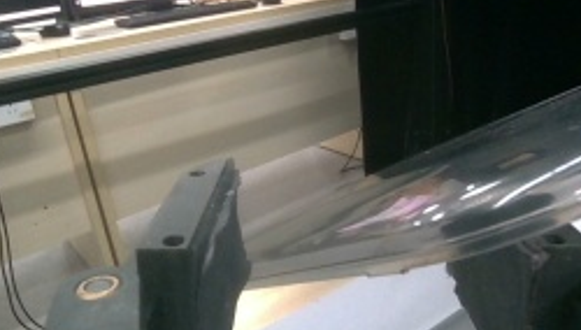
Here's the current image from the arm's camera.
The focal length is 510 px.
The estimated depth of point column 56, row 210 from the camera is 1.30 m.
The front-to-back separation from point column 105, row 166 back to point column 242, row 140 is 0.24 m.
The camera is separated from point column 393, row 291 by 0.34 m.
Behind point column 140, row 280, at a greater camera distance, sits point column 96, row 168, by 1.27 m.
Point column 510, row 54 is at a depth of 1.40 m.
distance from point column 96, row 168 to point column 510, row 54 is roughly 1.17 m
